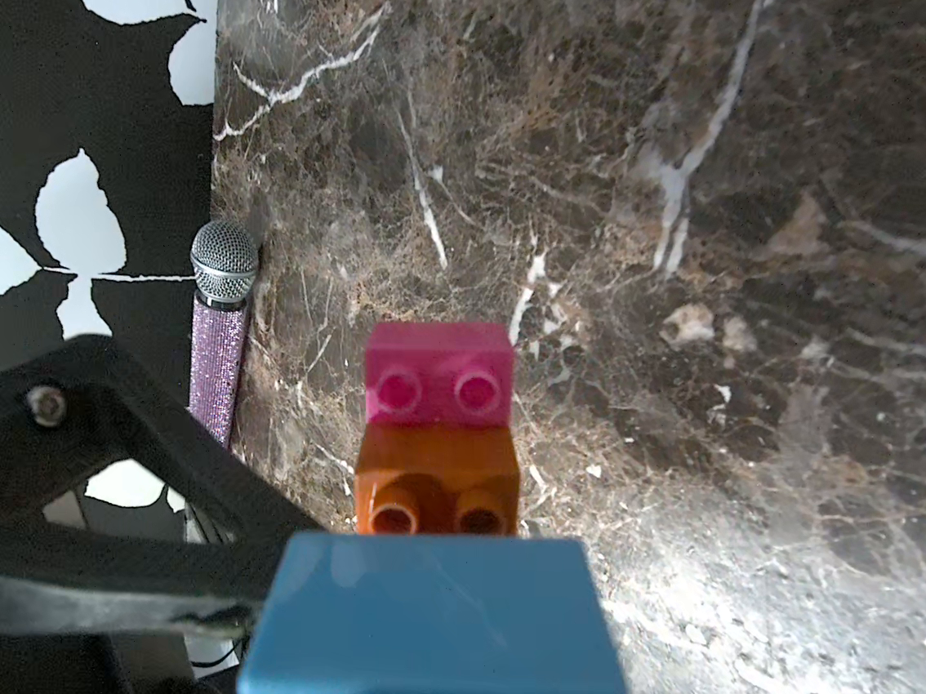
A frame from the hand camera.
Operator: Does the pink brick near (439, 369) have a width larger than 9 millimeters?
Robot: Yes.
